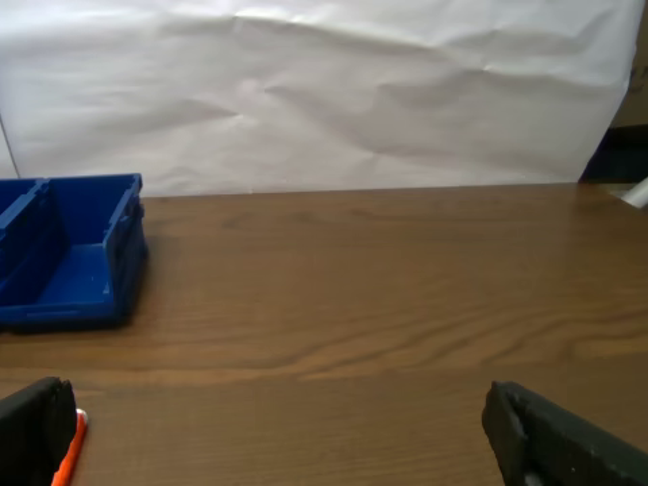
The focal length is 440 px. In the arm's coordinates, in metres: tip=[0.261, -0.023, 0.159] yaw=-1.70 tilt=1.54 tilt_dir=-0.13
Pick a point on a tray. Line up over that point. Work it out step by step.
Tray: at (57, 257)
Spot straight below the gripper: below the picture
Gap right in the picture ≈ -0.240 m
Gap up in the picture ≈ 0.311 m
Picture right, in the arm's axes = (cos(yaw), sin(yaw)) = (cos(-1.70), sin(-1.70)) = (-0.129, -0.992)
Picture up, in the arm's axes = (-sin(yaw), cos(yaw)) = (0.992, -0.129)
Move = gap right × picture right + gap up × picture up = -0.240 × (-0.129, -0.992) + 0.311 × (0.992, -0.129) = (0.339, 0.198) m
Target = tip + move = (0.261, -0.023) + (0.339, 0.198) = (0.600, 0.175) m
Length of the move = √(0.339² + 0.198²) = 0.393 m
Lined up already (within 0.02 m)? 0.393 ≥ 0.02, so no
